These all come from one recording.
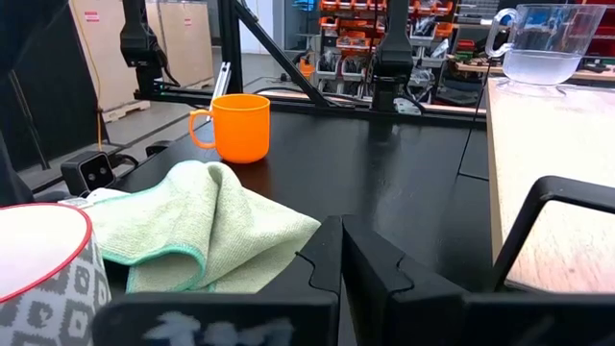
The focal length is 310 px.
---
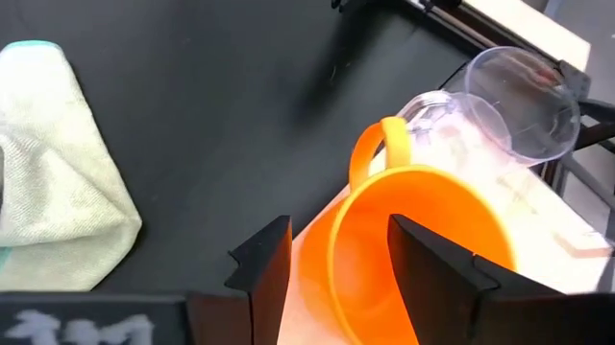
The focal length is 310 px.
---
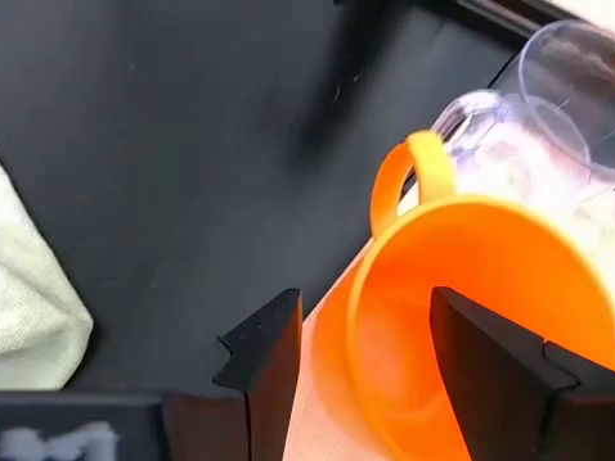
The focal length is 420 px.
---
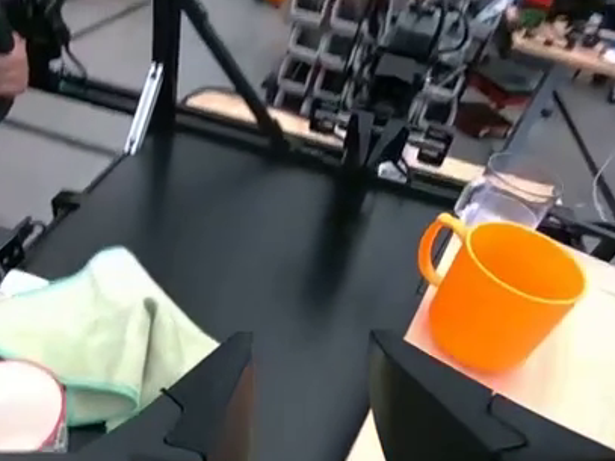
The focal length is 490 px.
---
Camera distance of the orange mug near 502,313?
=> roughly 0.331 m
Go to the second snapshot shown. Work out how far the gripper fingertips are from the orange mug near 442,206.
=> roughly 0.073 m
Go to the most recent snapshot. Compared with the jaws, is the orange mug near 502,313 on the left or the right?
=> right
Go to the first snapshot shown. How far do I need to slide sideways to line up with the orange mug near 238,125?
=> left: 0.112 m
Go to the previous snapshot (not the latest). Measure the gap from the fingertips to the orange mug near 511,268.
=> roughly 0.068 m
